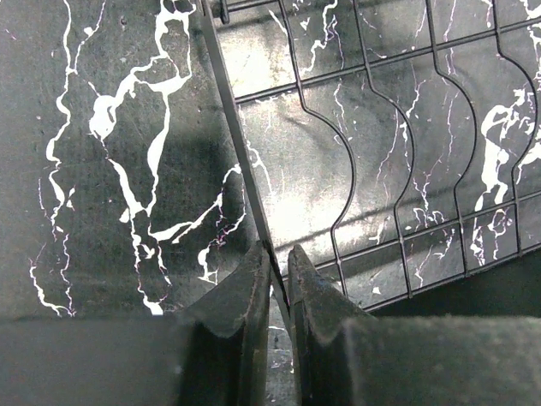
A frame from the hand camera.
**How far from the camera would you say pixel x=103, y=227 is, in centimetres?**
19.0 cm

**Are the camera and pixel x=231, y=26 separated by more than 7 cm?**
Yes

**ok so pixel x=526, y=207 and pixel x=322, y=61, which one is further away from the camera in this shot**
Pixel x=526, y=207

